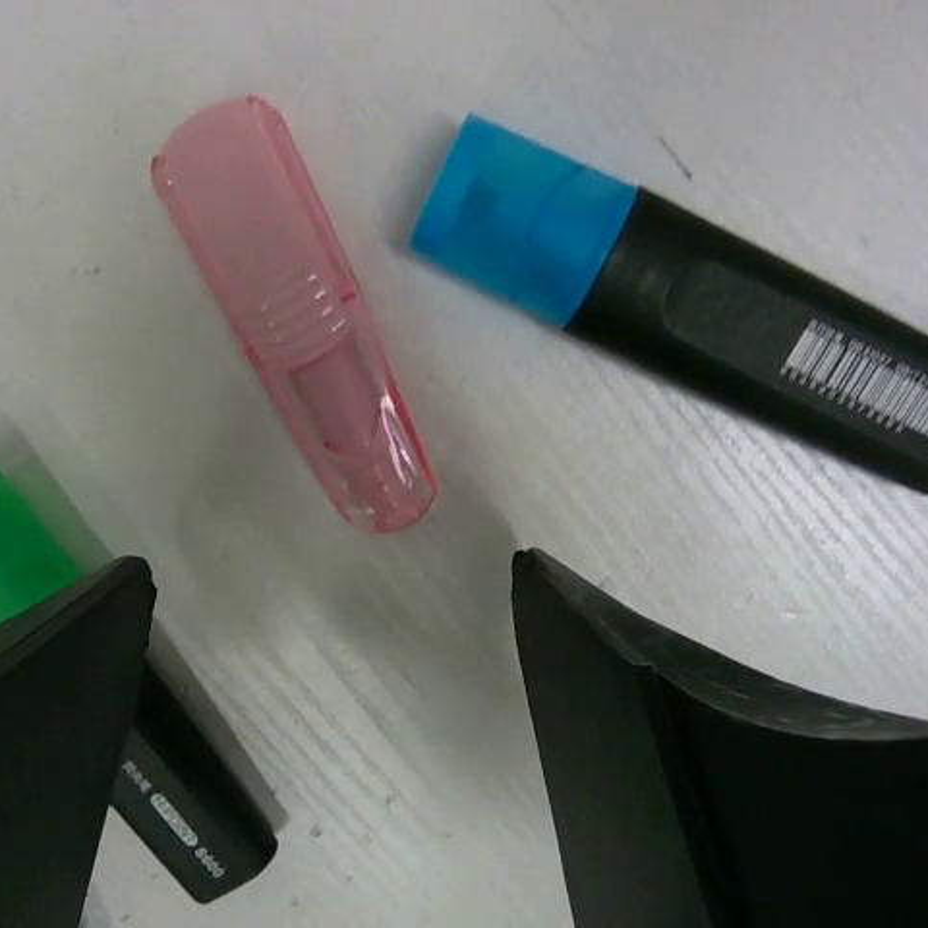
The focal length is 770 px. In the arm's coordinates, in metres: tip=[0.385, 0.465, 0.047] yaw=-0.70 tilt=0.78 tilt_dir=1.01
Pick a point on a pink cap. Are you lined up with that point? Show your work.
Pink cap: pixel (231, 178)
Spot straight below the gripper: (339, 557)
Error right in the image ≈ -0.017 m
Error up in the image ≈ 0.075 m
Image right, in the arm's axes = (cos(yaw), sin(yaw)) = (cos(-0.70), sin(-0.70)) = (0.765, -0.644)
Image up, in the arm's axes = (-sin(yaw), cos(yaw)) = (0.644, 0.765)
Move = error right * image right + error up * image up = -0.017 * (0.765, -0.644) + 0.075 * (0.644, 0.765) = (0.035, 0.068) m
New position = tip + move = (0.385, 0.465) + (0.035, 0.068) = (0.420, 0.533) m
Distance to move = sqrt(0.035^2 + 0.068^2) = 0.076 m
Lined up (within 0.02 m)? 0.076 >= 0.02, so no
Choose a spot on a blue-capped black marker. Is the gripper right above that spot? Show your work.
Blue-capped black marker: pixel (592, 252)
Spot straight below the gripper: (339, 557)
Error right in the image ≈ 0.047 m
Error up in the image ≈ 0.057 m
Image right, in the arm's axes = (cos(yaw), sin(yaw)) = (cos(-0.70), sin(-0.70)) = (0.765, -0.644)
Image up, in the arm's axes = (-sin(yaw), cos(yaw)) = (0.644, 0.765)
Move = error right * image right + error up * image up = 0.047 * (0.765, -0.644) + 0.057 * (0.644, 0.765) = (0.073, 0.013) m
New position = tip + move = (0.385, 0.465) + (0.073, 0.013) = (0.458, 0.478) m
Distance to move = sqrt(0.073^2 + 0.013^2) = 0.074 m
Lined up (within 0.02 m)? 0.074 >= 0.02, so no
